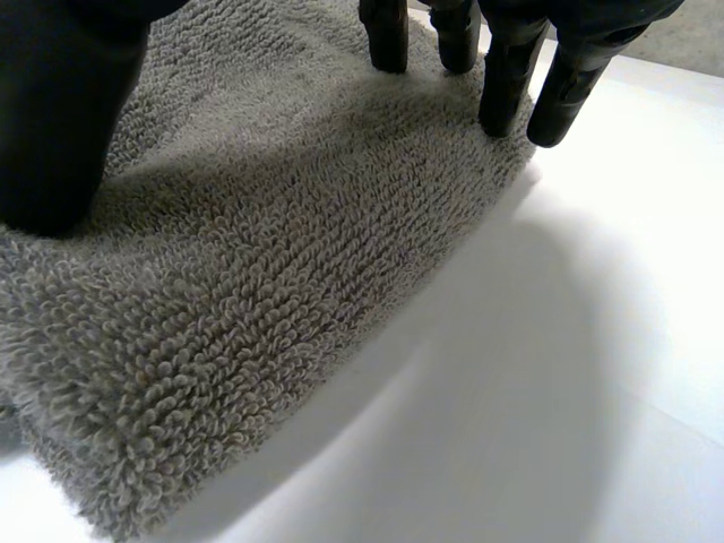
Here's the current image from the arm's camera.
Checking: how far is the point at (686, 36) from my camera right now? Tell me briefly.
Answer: Somewhere near 496 millimetres.
